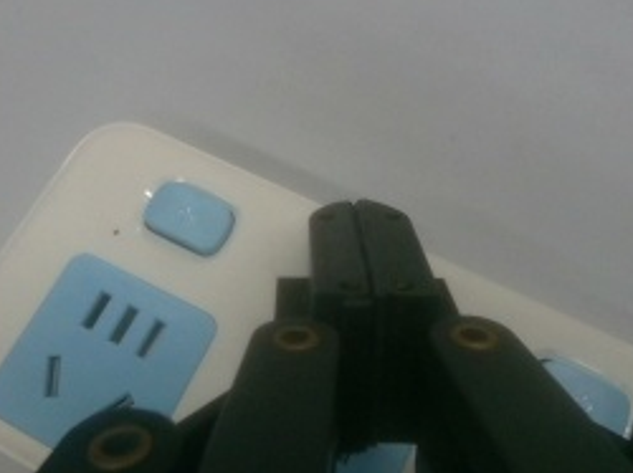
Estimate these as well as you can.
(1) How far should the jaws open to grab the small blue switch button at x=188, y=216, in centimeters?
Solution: 1.2 cm.
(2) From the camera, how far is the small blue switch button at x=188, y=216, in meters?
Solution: 0.115 m.
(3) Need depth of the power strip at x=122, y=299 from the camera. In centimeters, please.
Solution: 11.0 cm.
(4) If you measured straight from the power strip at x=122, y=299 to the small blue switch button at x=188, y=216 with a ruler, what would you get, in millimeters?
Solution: 21 mm.
